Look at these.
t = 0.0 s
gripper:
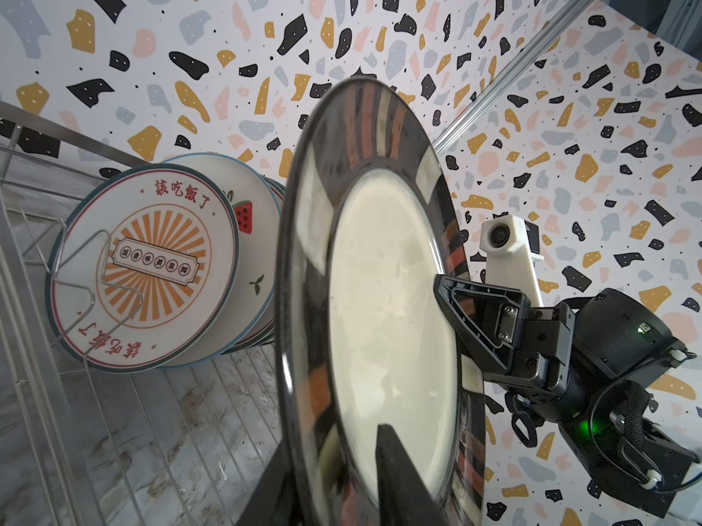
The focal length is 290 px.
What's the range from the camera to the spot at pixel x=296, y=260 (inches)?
I'd estimate 3 in.
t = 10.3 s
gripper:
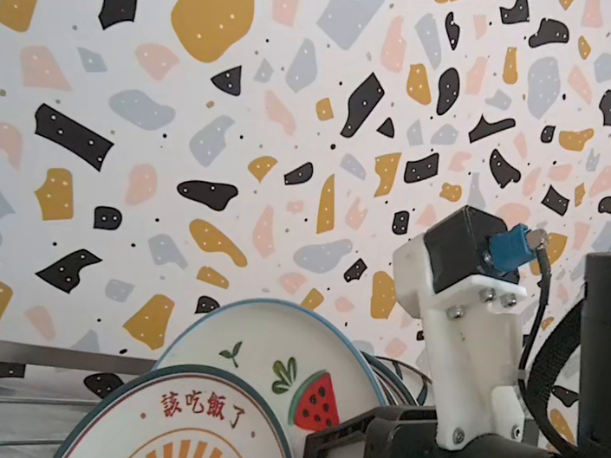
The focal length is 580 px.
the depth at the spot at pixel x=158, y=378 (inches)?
Close to 15 in.
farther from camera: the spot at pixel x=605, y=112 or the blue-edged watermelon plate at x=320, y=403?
I think the spot at pixel x=605, y=112.
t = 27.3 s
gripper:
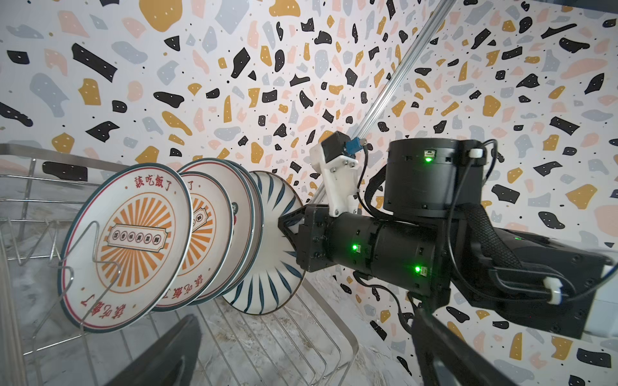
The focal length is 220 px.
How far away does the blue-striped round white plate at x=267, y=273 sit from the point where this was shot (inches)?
Maybe 13 in.
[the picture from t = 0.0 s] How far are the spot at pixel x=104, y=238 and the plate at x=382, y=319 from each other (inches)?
I get 11 in.
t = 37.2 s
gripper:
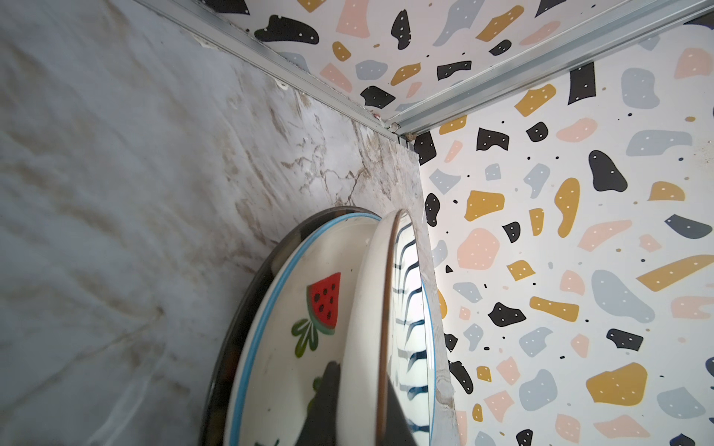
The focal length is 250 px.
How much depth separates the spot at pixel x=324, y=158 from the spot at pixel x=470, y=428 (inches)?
By about 8 in.
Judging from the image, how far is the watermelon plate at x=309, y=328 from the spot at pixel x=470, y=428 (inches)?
Straight line: 16 in.
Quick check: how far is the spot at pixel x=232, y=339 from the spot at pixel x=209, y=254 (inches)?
Close to 2 in.
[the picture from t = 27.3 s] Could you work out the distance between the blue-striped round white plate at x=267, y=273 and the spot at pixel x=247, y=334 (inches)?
5 in or so.
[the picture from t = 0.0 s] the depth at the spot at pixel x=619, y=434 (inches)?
The spot at pixel x=619, y=434 sits about 10 in away.
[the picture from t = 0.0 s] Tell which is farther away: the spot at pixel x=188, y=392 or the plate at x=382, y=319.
The spot at pixel x=188, y=392.
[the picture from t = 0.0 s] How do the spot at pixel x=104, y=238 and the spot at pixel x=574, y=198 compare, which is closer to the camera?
The spot at pixel x=104, y=238, I think.
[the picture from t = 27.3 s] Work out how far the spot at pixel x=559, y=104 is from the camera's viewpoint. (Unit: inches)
Close to 22 in.
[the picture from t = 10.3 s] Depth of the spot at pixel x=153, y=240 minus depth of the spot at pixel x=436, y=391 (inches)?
Around 13 in deeper.
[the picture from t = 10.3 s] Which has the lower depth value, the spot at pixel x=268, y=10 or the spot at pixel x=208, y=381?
The spot at pixel x=208, y=381 sits closer.
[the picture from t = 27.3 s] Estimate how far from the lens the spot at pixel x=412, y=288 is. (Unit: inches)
Maybe 7 in.
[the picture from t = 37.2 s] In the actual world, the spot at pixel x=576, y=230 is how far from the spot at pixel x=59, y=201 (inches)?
Around 17 in, point to point.
